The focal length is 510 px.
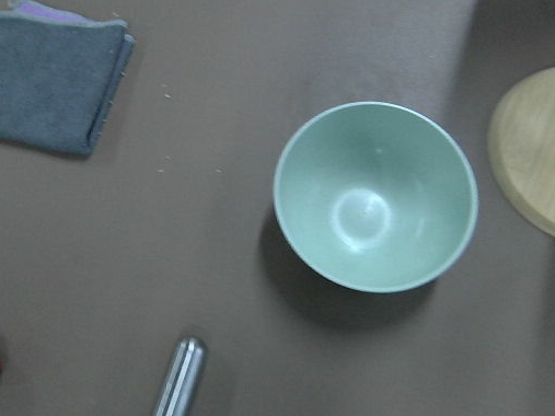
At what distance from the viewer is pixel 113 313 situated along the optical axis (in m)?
0.376

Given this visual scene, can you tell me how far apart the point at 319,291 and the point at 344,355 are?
4.9 cm

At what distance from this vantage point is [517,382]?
35.2 centimetres

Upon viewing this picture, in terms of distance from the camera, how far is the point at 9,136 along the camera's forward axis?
41.3cm

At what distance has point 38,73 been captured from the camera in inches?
16.93

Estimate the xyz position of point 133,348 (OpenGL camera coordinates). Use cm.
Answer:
(-10.6, -10.3, -36.7)

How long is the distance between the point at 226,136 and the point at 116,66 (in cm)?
11.4

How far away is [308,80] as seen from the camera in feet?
1.410

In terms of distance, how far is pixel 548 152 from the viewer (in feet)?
1.292

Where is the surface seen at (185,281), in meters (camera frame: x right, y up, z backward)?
(-0.070, -0.056, -0.381)

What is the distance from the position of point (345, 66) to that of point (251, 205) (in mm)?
146

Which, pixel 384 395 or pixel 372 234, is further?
pixel 372 234

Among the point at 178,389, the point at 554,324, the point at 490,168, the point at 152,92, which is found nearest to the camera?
the point at 178,389

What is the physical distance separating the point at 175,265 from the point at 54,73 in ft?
0.652

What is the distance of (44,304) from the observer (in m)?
0.380

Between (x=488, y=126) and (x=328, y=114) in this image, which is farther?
(x=488, y=126)

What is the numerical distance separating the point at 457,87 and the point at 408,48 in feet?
0.173

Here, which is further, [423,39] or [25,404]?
[423,39]

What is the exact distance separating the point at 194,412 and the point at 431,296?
19.0 cm

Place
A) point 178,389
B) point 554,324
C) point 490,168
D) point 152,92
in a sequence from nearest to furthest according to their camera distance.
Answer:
1. point 178,389
2. point 554,324
3. point 490,168
4. point 152,92

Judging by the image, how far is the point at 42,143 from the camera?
1.344 feet

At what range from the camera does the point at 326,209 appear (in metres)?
0.387

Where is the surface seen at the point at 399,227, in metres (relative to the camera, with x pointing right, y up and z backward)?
(0.091, -0.014, -0.383)
